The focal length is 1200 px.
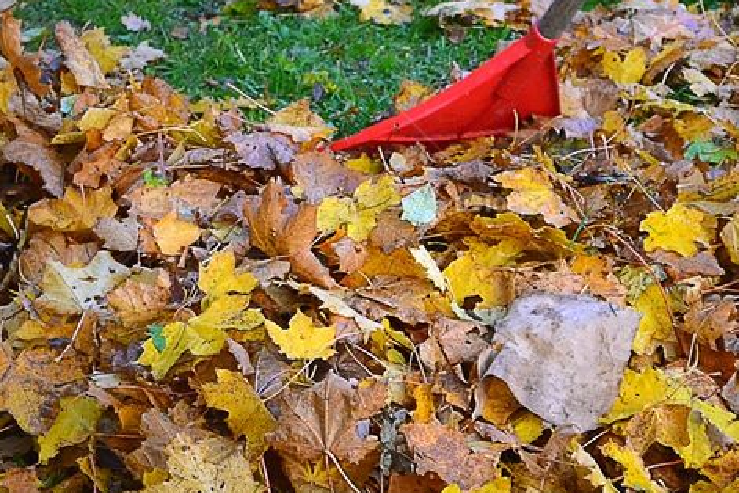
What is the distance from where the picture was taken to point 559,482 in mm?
1685

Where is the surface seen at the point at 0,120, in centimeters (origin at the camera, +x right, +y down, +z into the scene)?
(-69, -24, 232)

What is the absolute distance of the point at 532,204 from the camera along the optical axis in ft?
7.01

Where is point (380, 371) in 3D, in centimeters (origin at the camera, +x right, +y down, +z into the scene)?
(2, 19, 183)

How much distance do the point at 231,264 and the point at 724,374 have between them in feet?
2.63

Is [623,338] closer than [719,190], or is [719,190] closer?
[623,338]

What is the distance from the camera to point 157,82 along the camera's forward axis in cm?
251

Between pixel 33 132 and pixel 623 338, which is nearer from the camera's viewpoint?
pixel 623 338

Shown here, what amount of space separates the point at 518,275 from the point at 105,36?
4.52 ft

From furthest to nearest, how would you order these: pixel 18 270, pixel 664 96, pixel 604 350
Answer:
pixel 664 96 → pixel 18 270 → pixel 604 350

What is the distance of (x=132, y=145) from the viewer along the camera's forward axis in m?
2.33

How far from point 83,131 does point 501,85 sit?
31.6 inches

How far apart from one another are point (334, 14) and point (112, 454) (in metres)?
1.56

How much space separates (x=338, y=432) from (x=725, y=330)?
0.66 metres

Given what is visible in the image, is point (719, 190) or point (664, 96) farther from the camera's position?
point (664, 96)

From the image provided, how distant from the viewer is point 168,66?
9.50 ft

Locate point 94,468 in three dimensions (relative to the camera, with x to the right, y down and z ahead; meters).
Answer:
(-0.39, 0.32, 1.76)

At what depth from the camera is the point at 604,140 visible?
2406 millimetres

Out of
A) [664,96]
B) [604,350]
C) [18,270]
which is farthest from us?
[664,96]

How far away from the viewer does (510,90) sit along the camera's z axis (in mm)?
2387

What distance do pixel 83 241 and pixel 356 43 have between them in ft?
3.39

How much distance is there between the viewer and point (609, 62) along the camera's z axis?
265 cm

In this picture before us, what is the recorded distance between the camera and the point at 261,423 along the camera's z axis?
1706 millimetres
